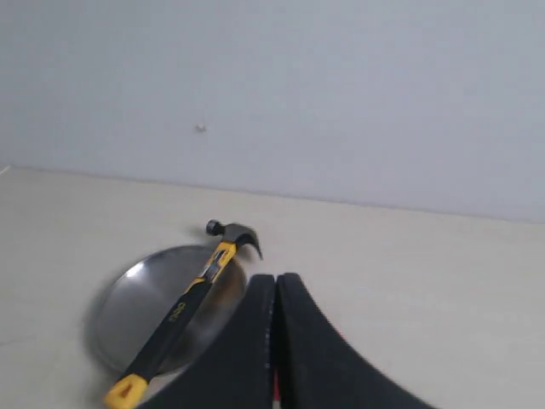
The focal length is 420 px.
<question>What's nearer the camera in this picture, the spot at pixel column 210, row 169 or the spot at pixel column 358, row 264?</question>
<answer>The spot at pixel column 358, row 264.</answer>
<question>What's nearer the camera in this picture, the spot at pixel column 215, row 218 or the spot at pixel column 220, row 37?</question>
<answer>The spot at pixel column 220, row 37.</answer>
<question>What's nearer the camera in this picture, the spot at pixel column 467, row 98 or the spot at pixel column 129, row 247?</question>
<answer>The spot at pixel column 467, row 98.</answer>
<question>Camera-to-spot at pixel column 107, row 359 range? I need it in mm.</question>
<answer>About 500 millimeters.</answer>
